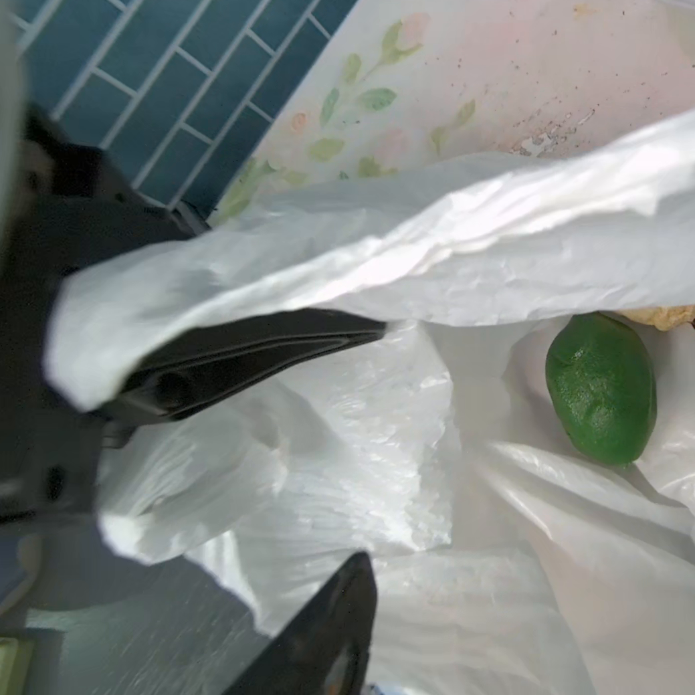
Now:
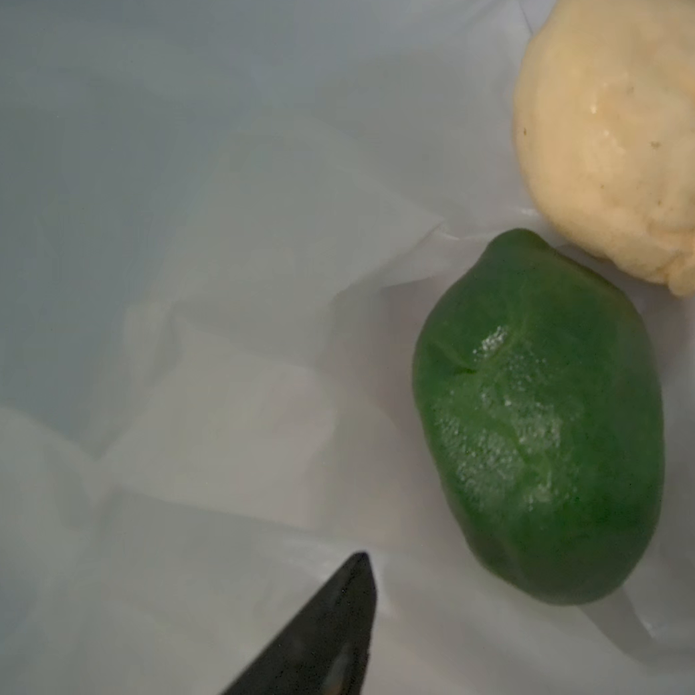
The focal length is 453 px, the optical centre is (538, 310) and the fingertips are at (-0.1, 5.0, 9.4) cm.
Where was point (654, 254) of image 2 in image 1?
[644, 313]
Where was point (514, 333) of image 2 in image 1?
[587, 349]
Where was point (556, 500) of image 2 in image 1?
[606, 412]
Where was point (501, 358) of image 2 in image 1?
[582, 359]
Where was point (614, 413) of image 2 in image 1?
[627, 376]
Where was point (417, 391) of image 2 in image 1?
[548, 377]
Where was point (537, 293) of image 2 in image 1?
[595, 333]
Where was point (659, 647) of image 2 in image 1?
[661, 496]
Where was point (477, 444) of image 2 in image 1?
[575, 392]
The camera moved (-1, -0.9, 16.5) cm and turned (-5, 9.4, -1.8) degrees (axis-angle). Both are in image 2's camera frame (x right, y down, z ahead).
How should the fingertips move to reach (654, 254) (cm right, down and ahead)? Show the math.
In image 1: (644, 313)
Lens distortion: small
With the camera's turn undone = (644, 313) rotated by (5, -9.4, 1.8) degrees = (568, 276)
Shift in x = 568 - 654 = -86 px
Pixels from centre = 568 - 538 = 30 px
Depth = (focal length * move right - pixels from centre * move ahead) / shift = (453 * (-1) - 30 * 16.5) / (-86) = (-453 - 495) / (-86) = -948 / (-86) = 11.0 cm
Right of the camera = (x - centre x) * depth / focal length = (654 - 538) * 11.0 / 453 = 2.8 cm
Down from the camera = (y - centre y) * depth / focal length = (254 - 310) * 11.0 / 453 = -1.4 cm
From the fingertips = (right, down, depth) - fingertips = (2.8, -1.4, 11.0) - (-0.1, 5.0, 9.4) = (2.9, -6.4, 1.6) cm
Between the fingers? no
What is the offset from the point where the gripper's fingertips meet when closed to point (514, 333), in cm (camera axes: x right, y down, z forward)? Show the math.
In image 1: (587, 349)
Lens distortion: small, but non-square pixels can throw off triangulation
Depth by eye: about 10.8 cm
Right of the camera = (x - centre x) * depth / focal length = (514 - 538) * 10.8 / 453 = -0.6 cm
Down from the camera = (y - centre y) * depth / focal length = (333 - 310) * 10.8 / 453 = 0.5 cm
From the fingertips = (right, down, depth) - fingertips = (-0.6, 0.5, 10.8) - (-0.1, 5.0, 9.4) = (-0.5, -4.5, 1.4) cm
Between the fingers? no
